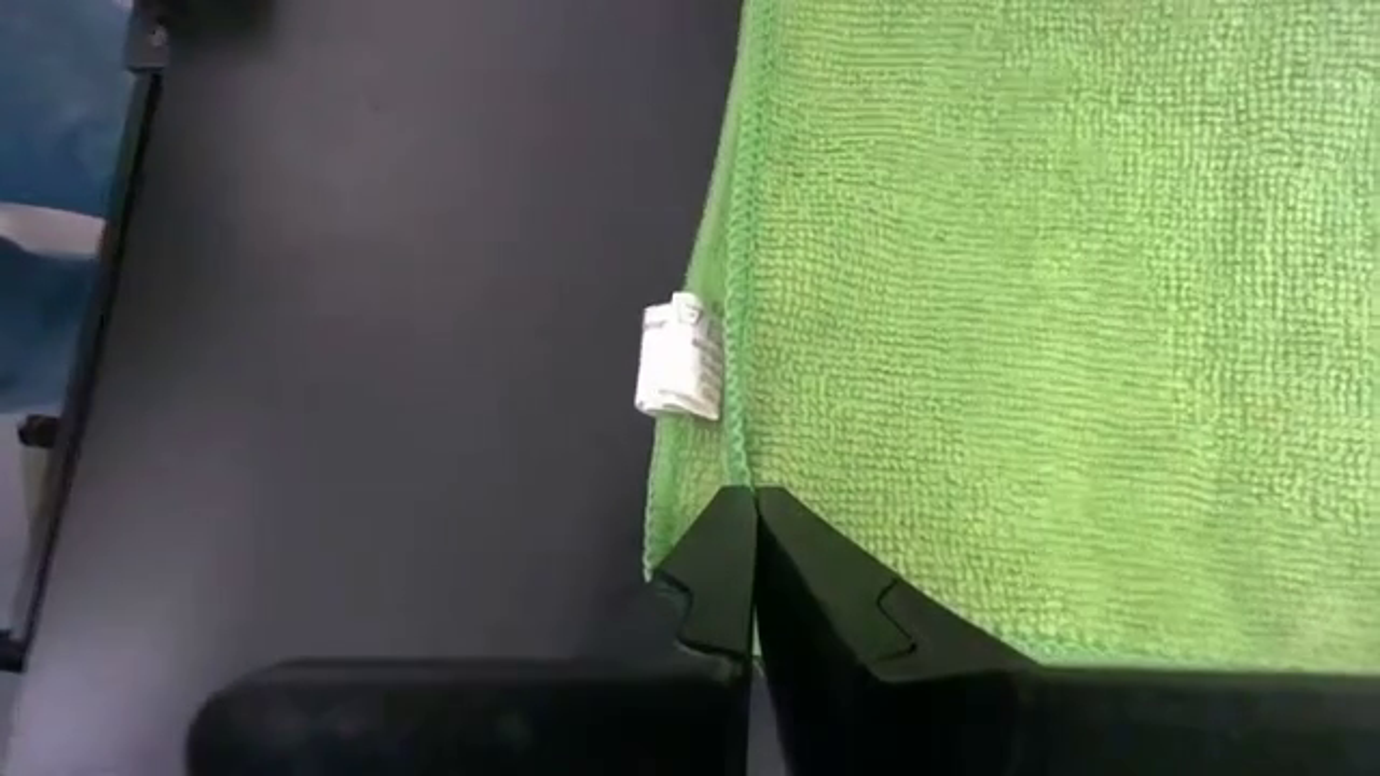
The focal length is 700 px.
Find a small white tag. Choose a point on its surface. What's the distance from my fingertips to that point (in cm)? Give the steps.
Where the fingertips would meet: pixel (760, 510), depth ≈ 10.9 cm
Small white tag: pixel (682, 341), depth ≈ 11.6 cm
Forward = object depth - fingertip depth = 11.6 - 10.9 = 0.7 cm
Right of the fingertips ≈ -1.2 cm
Down from the fingertips ≈ -2.7 cm
Distance = sqrt(forward^2 + right^2 + down^2) = sqrt(0.7^2 + (-1.2)^2 + (-2.7)^2) = 3.0 cm
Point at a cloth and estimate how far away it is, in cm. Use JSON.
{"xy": [1038, 251], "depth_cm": 12.0}
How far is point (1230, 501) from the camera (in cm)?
11.0
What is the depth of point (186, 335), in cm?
18.6
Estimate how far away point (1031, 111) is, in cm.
12.3
